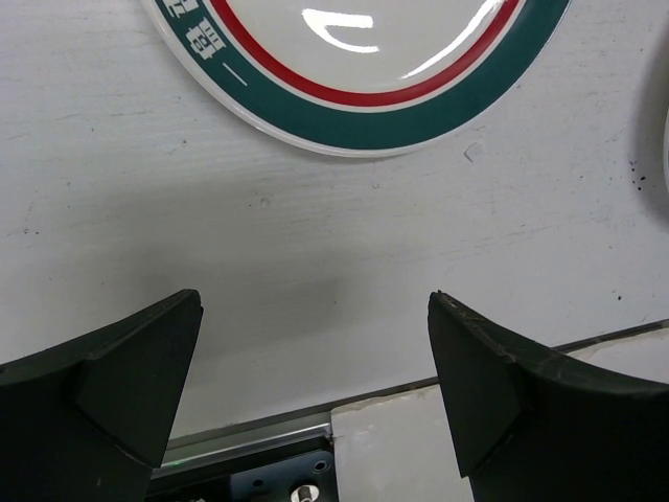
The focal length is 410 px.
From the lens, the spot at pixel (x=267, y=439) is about 251 mm away.
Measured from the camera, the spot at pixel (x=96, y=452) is 85 mm away.
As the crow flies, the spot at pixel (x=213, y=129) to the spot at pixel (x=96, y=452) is 129 mm.
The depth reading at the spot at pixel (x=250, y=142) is 179 mm.
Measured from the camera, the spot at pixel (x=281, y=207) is 194 mm away.
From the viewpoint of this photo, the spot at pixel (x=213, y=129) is 173 mm away.
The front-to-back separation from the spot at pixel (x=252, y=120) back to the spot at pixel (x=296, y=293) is 54 mm.
